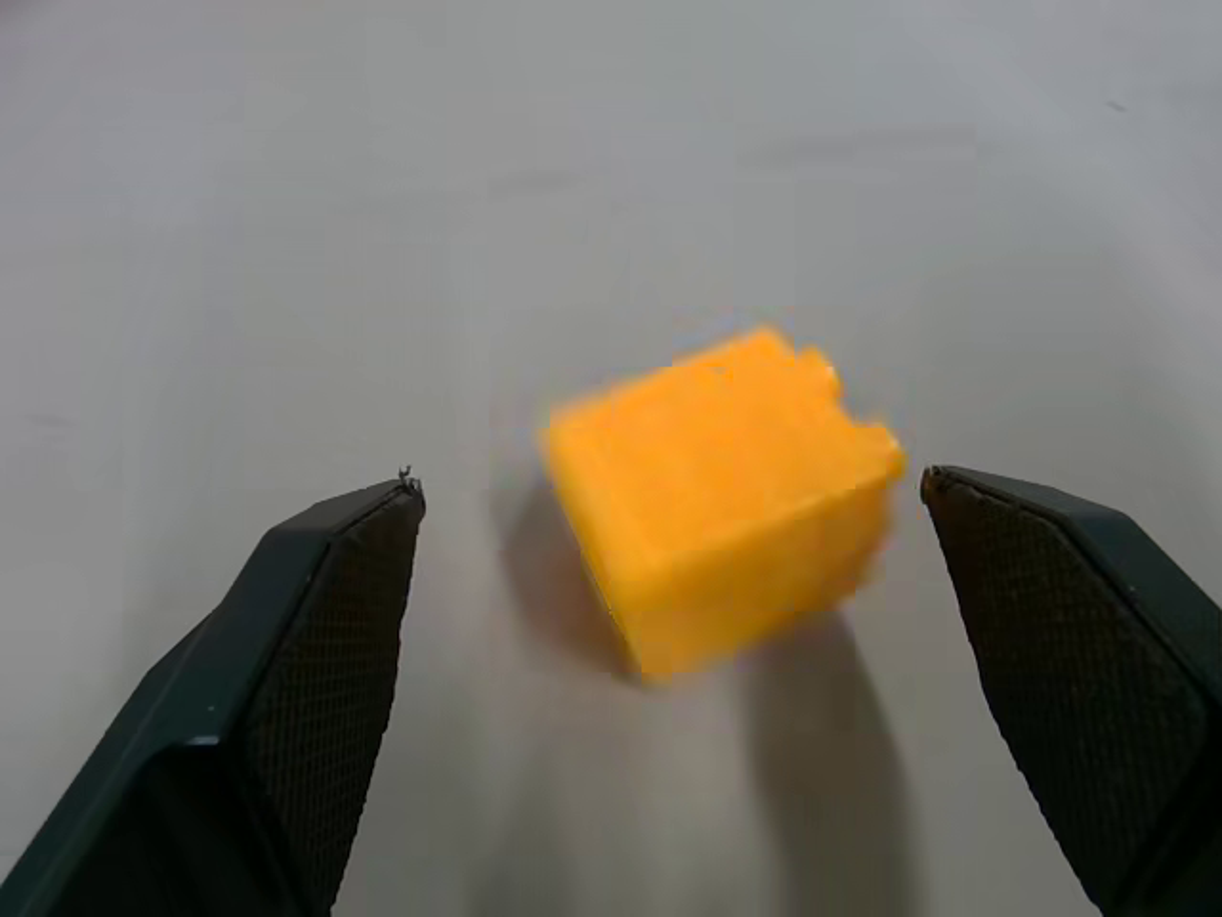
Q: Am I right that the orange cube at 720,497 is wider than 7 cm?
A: No.
